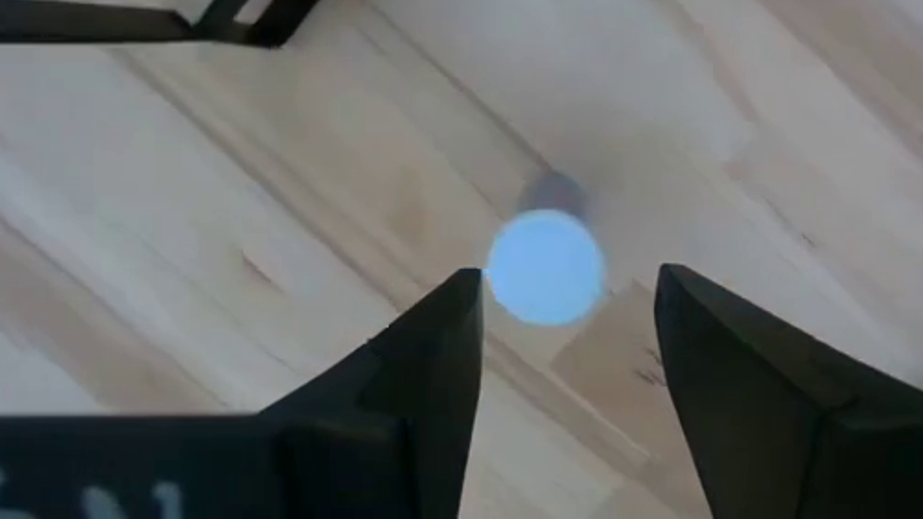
Compute the depth of the white-capped bottle at pixel (546, 265) in camera coordinates. (Unit: m)
0.134 m

The white-capped bottle at pixel (546, 265), left or right of the fingertips, and how much? (Unit: m)
0.003 m to the left

